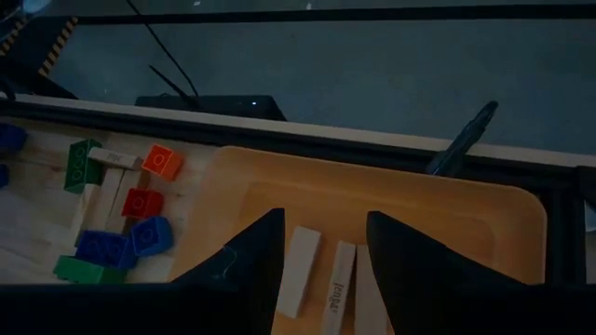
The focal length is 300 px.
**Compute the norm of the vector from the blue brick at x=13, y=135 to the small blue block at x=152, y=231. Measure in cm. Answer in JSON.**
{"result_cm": 31.4}

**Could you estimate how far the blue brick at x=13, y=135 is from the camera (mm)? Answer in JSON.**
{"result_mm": 438}

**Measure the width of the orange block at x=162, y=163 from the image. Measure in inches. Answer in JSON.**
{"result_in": 1.6}

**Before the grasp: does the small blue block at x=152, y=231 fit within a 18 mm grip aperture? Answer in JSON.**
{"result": false}

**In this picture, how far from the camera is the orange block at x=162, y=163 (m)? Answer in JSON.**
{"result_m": 0.342}

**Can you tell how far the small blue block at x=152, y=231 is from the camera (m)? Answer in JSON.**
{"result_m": 0.312}

